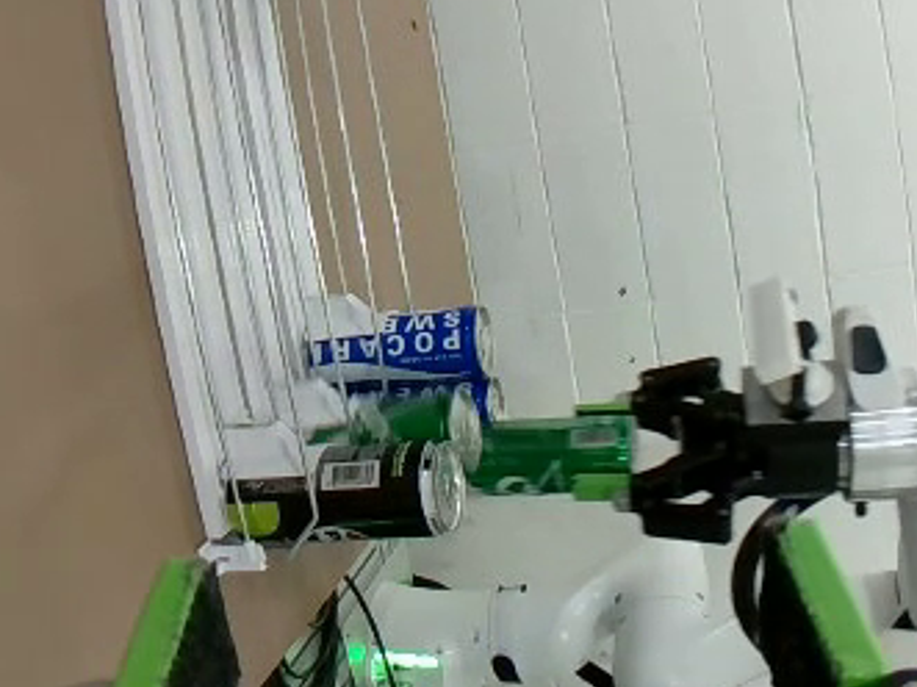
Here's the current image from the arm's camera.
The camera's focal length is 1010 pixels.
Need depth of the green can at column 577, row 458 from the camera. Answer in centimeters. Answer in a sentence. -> Along the camera's viewing axis, the green can at column 577, row 458 is 63.2 centimeters out.
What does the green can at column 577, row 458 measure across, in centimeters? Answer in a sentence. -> Width-wise, the green can at column 577, row 458 comes in at 4.7 centimeters.
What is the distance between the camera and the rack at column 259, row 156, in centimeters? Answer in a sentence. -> Along the camera's viewing axis, the rack at column 259, row 156 is 69.0 centimeters out.
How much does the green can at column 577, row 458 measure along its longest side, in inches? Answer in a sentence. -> Lengthwise, the green can at column 577, row 458 comes in at around 3.8 inches.
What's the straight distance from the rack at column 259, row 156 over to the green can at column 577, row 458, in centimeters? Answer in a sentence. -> A string stretched from the rack at column 259, row 156 to the green can at column 577, row 458 would measure 30.2 centimeters.
